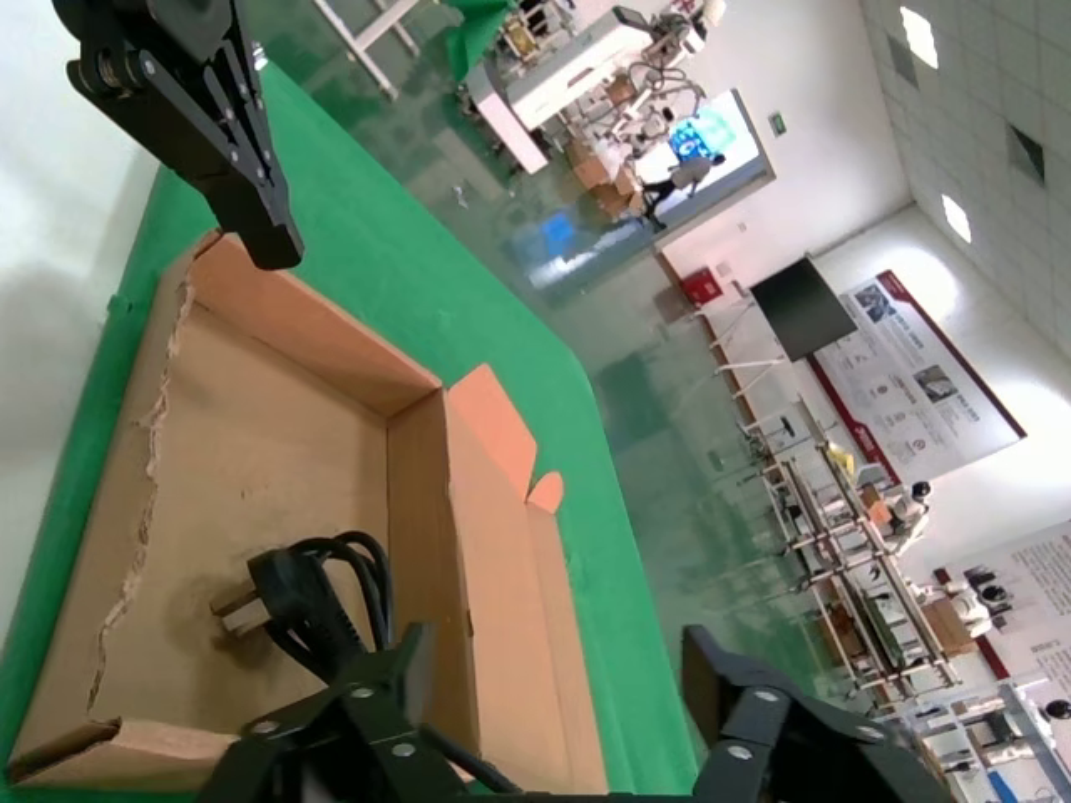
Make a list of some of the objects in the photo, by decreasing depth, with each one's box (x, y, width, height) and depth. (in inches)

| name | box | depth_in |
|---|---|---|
| red box | [681, 268, 42, 40] | 273.3 |
| black monitor | [750, 258, 107, 103] | 249.6 |
| white poster board | [808, 271, 218, 212] | 229.7 |
| metal frame rack | [758, 400, 203, 304] | 202.2 |
| white machine | [467, 0, 258, 174] | 179.7 |
| open cardboard box | [10, 236, 596, 557] | 14.6 |

